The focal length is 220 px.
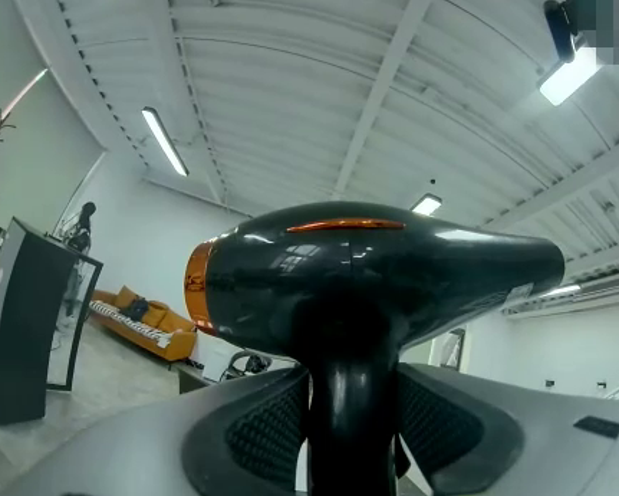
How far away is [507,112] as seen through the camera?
1.036 m

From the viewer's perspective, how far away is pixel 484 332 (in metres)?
3.532

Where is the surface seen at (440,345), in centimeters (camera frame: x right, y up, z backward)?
(252.9, -193.1, -353.4)

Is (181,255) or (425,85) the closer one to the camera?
(425,85)

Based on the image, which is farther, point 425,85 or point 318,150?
point 318,150

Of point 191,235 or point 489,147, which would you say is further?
point 191,235

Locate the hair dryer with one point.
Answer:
(358, 283)

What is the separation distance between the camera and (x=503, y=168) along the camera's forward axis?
142.8 centimetres

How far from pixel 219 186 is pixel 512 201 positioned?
398.5cm

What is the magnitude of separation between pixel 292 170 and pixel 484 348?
5004 millimetres

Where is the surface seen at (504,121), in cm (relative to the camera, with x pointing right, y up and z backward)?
(138.7, 98.2, -109.8)

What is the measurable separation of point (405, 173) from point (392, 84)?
3.061 ft

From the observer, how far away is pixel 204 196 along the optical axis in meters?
3.830

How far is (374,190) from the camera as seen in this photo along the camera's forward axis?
8.059 feet

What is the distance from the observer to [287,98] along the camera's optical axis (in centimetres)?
175.1

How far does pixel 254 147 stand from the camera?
2.496 metres

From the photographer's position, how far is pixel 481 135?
1.303 m

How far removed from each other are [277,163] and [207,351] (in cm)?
287.8
